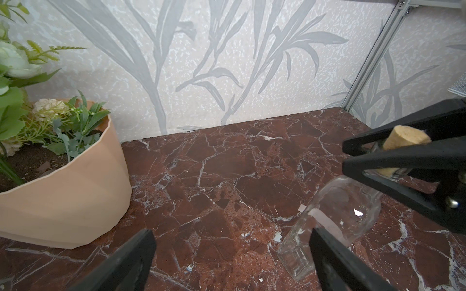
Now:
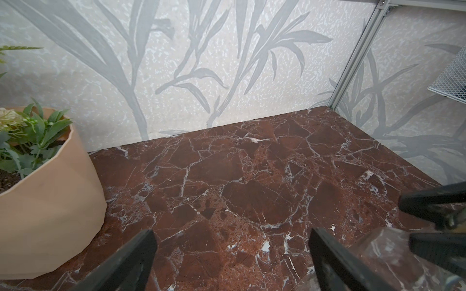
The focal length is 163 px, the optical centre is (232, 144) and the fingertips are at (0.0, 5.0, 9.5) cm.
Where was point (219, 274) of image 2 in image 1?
[233, 259]
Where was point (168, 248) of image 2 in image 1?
[186, 232]
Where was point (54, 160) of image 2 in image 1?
[97, 145]
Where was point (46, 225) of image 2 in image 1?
[88, 201]
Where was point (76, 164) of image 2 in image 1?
[113, 150]
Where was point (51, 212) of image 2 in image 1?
[93, 190]
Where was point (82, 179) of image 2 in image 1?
[116, 164]
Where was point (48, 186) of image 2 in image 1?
[92, 166]
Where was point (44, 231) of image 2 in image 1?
[86, 206]
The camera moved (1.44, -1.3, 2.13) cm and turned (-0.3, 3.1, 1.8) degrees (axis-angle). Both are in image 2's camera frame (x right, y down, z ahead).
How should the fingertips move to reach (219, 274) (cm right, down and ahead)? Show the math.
In image 1: (233, 259)
Lens distortion: small
Without the rotation = (233, 259) rotated by (0.3, -3.1, -1.8) degrees = (228, 258)
Disparity in y = 258 - 274 = -16 px
Pixels from centre = 258 - 144 = 114 px
Depth = (focal length * move down - pixels from centre * move ahead) / disparity = (163 * (-1.3) - 114 * 2.13) / (-16) = (-211.9 - 242.82) / (-16) = -454.72 / (-16) = 28.4 cm
Right of the camera ~ -2.2 cm
Down from the camera ~ 21.2 cm
Offset = (right, down, depth) - fingertips = (-2.2, 21.2, 28.4) - (0.0, 5.0, 9.5) = (-2.2, 16.2, 18.9) cm
Between the fingers? no
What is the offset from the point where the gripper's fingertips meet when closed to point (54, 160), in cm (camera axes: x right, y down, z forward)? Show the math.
In image 1: (97, 145)
Lens distortion: small
Without the rotation = (97, 145) rotated by (0.3, -3.1, -1.8) degrees = (82, 149)
Disparity in x = 82 - 54 = 28 px
Pixels from centre = 82 - 232 = -150 px
Depth = (focal length * move right - pixels from centre * move ahead) / disparity = (163 * 1.44 - (-150) * 2.13) / 28 = (234.72 - (-319.5)) / 28 = 554.22 / 28 = 19.8 cm
Right of the camera = (x - centre x) * depth / focal length = (54 - 232) * 19.8 / 163 = -21.6 cm
Down from the camera = (y - centre y) * depth / focal length = (160 - 144) * 19.8 / 163 = 1.9 cm
Offset = (right, down, depth) - fingertips = (-21.6, 1.9, 19.8) - (0.0, 5.0, 9.5) = (-21.6, -3.1, 10.3) cm
Between the fingers? no
